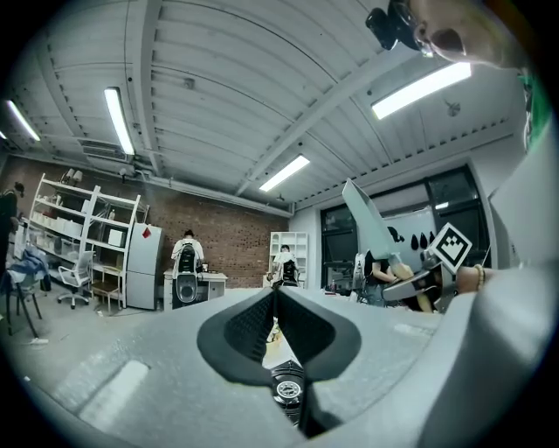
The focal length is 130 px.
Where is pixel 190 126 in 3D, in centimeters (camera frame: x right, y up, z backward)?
(-136.3, 148.5, -158.3)

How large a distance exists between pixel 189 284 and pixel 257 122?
2741 mm

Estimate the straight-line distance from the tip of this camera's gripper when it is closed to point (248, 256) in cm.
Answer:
379.0

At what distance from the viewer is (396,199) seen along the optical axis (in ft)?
8.065

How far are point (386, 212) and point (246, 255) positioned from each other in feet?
12.491

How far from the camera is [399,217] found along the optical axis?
2.360 meters

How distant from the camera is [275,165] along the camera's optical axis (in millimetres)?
2594

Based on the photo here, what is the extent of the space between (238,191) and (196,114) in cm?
206.9

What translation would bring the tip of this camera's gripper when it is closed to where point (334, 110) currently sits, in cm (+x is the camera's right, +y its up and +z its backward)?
(74.6, 151.4, -125.4)

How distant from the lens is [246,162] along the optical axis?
2.510 m

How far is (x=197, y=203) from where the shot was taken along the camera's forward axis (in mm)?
3115

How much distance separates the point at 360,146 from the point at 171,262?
4538 millimetres

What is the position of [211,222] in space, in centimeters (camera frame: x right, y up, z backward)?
(-172.9, -4.1, -324.6)

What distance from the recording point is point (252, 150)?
7.224ft

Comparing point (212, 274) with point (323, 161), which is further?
point (212, 274)

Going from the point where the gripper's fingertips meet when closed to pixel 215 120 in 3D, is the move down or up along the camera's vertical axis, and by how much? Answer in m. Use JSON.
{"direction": "up", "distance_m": 1.529}

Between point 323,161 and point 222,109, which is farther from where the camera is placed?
point 323,161

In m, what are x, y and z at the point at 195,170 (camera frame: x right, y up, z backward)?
(-1.943, 1.199, -2.701)

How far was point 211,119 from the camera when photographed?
1.525m

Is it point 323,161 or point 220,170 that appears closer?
point 323,161

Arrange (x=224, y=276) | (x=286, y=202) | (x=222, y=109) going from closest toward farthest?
(x=222, y=109)
(x=224, y=276)
(x=286, y=202)

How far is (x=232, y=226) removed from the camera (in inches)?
140.64

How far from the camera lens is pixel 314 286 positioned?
129.19 inches

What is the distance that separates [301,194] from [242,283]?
10.044ft

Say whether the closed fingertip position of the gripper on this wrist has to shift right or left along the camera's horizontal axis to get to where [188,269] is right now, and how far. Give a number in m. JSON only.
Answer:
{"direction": "left", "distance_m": 1.509}

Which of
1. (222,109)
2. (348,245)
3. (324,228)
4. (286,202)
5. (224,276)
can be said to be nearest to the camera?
(222,109)

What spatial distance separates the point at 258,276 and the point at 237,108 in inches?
154.29
